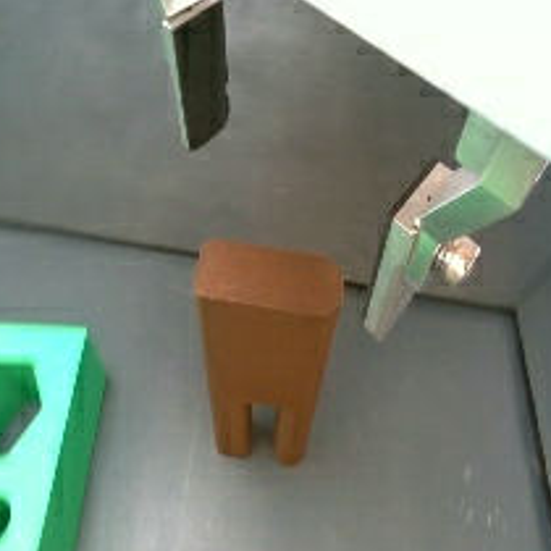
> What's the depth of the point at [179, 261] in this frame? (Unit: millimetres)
About 364 mm from the camera.
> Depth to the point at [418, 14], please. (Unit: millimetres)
Its depth is about 74 mm.
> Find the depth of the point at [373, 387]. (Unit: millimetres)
The camera is 318 mm from the point at [373, 387].
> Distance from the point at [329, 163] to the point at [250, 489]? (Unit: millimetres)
My estimate is 198 mm.
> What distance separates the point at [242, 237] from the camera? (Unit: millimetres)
The camera is 353 mm from the point at [242, 237].
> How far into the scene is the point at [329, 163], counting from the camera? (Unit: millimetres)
Maybe 339 mm.
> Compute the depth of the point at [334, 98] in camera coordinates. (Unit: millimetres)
I'd say 330 mm.
